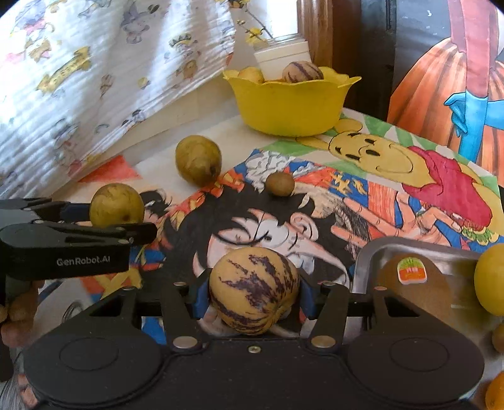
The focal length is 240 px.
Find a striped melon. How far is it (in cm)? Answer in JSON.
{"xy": [254, 284], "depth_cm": 10.0}
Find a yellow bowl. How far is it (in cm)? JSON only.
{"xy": [305, 108], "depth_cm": 28.7}
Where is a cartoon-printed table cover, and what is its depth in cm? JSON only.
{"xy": [86, 68], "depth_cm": 16.9}
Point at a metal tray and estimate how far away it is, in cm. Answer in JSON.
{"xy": [370, 255], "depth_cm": 16.4}
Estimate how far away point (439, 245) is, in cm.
15.7
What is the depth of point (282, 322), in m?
0.142
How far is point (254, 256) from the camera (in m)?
0.110
